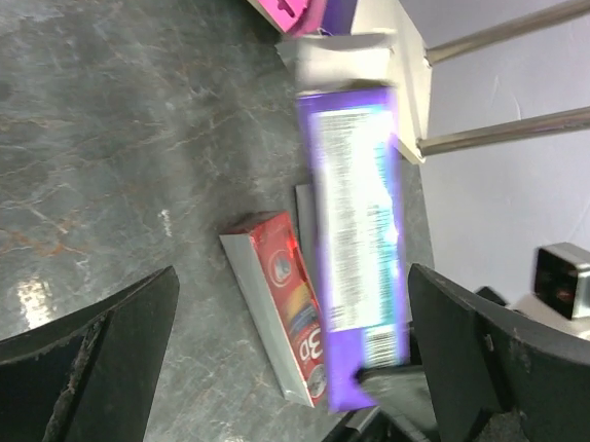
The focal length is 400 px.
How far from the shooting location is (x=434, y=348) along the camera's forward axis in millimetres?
121

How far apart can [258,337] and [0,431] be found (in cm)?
35.3

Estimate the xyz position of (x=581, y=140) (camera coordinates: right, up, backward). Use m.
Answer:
(0.437, 0.123, -0.609)

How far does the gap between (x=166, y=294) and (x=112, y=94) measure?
22.9 cm

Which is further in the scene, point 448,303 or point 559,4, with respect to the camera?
point 559,4

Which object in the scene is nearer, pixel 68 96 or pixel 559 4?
pixel 68 96

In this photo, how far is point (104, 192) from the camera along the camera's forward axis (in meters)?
0.295

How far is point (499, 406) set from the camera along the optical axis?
8.2cm

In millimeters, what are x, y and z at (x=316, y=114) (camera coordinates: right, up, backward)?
(10, 52, -199)

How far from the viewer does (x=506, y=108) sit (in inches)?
25.99

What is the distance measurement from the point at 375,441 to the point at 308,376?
0.734ft

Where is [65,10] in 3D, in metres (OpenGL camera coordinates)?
(-0.162, 0.148, -0.283)

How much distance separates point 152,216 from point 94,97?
9.7cm

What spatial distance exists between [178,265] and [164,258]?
1.4 centimetres

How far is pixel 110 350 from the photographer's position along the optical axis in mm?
95

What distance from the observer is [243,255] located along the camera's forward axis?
1.188ft

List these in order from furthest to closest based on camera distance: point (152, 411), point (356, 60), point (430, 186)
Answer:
point (430, 186) > point (152, 411) > point (356, 60)

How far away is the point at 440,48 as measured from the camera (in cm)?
61.0

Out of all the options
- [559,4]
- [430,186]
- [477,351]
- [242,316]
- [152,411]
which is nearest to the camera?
[477,351]

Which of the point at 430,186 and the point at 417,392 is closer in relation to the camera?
the point at 417,392

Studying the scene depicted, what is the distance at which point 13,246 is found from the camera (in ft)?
0.819

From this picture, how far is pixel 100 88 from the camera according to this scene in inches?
11.74

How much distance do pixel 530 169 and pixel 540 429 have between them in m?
0.692
